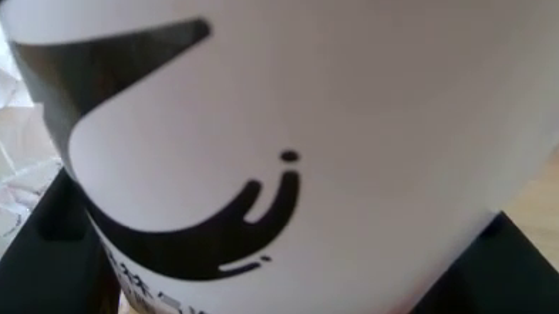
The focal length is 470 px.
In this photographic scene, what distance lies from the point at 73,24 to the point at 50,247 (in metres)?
0.045

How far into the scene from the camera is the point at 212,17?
0.145 ft

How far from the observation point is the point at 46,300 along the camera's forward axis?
0.068 m

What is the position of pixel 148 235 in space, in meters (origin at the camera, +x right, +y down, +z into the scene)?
(-0.018, 0.011, 0.065)

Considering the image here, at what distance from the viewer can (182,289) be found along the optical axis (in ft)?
0.231

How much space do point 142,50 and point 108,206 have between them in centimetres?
2.8

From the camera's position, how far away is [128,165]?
0.058 m

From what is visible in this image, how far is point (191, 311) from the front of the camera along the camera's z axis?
74 mm

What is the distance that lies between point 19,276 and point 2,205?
34.1 cm

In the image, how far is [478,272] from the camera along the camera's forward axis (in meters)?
0.080

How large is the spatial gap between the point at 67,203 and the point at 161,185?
3.8 centimetres

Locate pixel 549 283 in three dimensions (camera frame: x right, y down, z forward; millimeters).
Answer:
(41, 19, 79)

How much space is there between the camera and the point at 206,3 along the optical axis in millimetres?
43

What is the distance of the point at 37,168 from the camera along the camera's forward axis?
1.336 feet

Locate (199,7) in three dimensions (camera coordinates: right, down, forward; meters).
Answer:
(-0.008, -0.014, 0.044)

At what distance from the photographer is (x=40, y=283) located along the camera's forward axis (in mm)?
71
